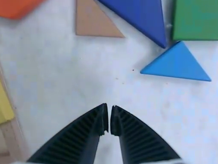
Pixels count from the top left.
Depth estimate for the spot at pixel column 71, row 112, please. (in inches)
It's 6.0 inches away.
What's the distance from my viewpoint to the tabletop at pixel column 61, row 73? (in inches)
Looks like 5.8 inches.
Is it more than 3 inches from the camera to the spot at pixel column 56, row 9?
yep
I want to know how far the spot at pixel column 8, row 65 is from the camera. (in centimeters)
Somewhere near 15.1 centimeters.
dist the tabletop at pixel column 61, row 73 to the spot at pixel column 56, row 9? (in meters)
Best guess: 0.046 meters.
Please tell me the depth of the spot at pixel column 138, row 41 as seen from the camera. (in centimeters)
The camera is 13.7 centimeters from the spot at pixel column 138, row 41.
